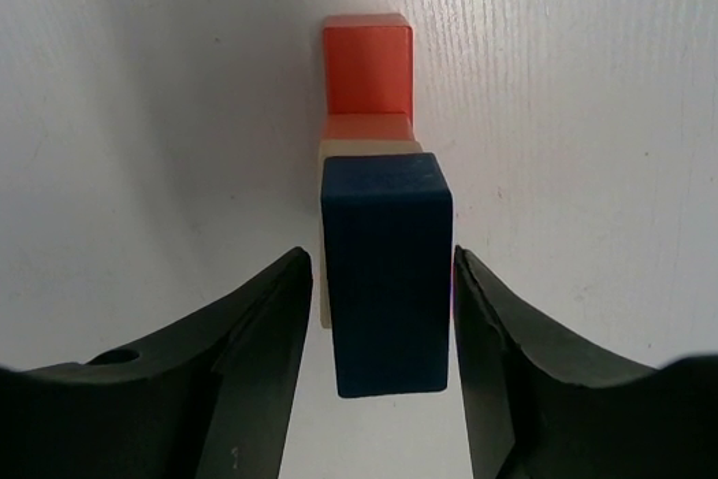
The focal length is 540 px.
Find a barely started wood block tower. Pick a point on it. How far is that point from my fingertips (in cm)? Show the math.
Where the fingertips would meet: at (381, 259), depth ≈ 14.9 cm
Barely started wood block tower: at (386, 199), depth ≈ 12.3 cm
Ahead = object depth - fingertip depth = 12.3 - 14.9 = -2.6 cm
Right of the fingertips ≈ 0.2 cm
Down from the fingertips ≈ -1.7 cm
Straight-line distance = sqrt(ahead^2 + right^2 + down^2) = sqrt((-2.6)^2 + 0.2^2 + (-1.7)^2) = 3.1 cm
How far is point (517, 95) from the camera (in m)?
0.221
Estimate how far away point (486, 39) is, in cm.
21.0
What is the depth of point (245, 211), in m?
0.231
